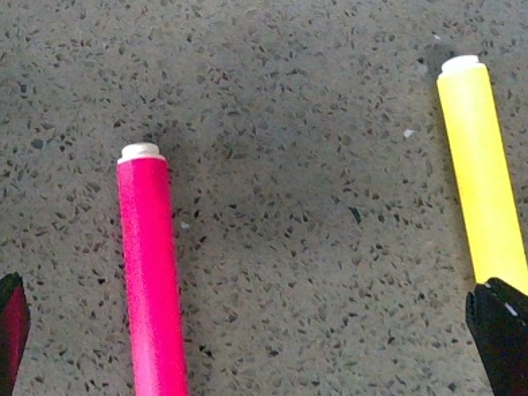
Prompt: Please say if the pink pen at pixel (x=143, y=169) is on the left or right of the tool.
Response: The lateral correction needed for the pink pen at pixel (x=143, y=169) is to the left.

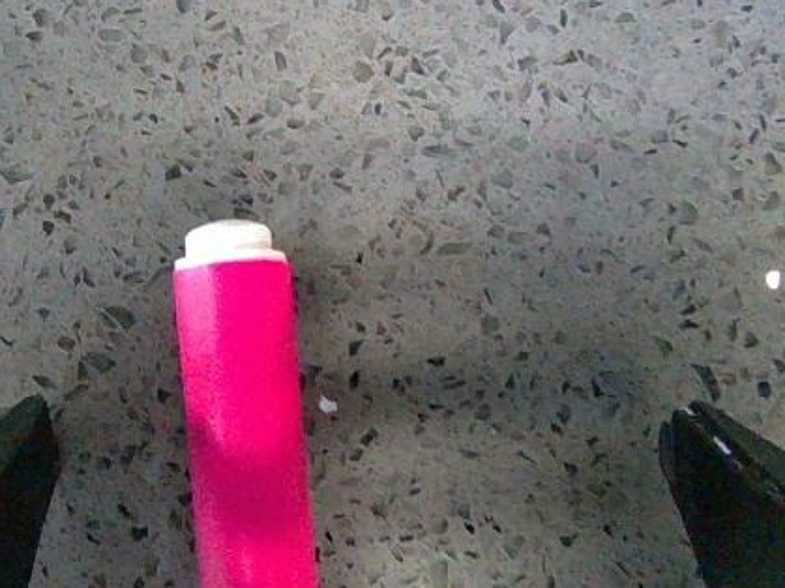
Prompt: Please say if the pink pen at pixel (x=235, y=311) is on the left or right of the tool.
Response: The lateral correction needed for the pink pen at pixel (x=235, y=311) is to the left.

